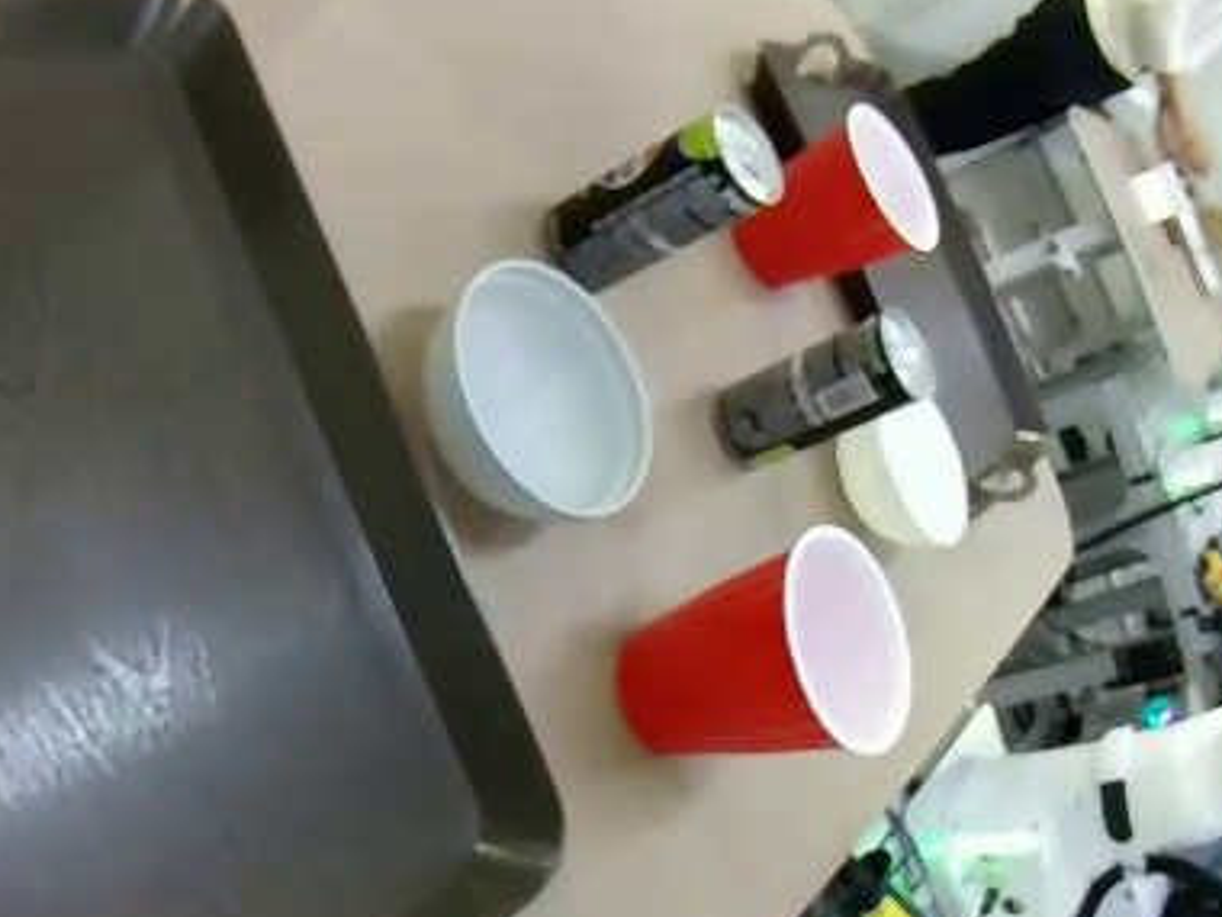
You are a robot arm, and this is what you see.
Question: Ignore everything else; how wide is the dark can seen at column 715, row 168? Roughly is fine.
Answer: 49 mm

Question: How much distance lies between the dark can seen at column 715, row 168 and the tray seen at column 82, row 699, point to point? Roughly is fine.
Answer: 366 mm

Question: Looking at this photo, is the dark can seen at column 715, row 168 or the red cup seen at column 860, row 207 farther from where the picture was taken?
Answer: The red cup

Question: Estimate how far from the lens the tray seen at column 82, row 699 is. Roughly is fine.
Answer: 362 mm

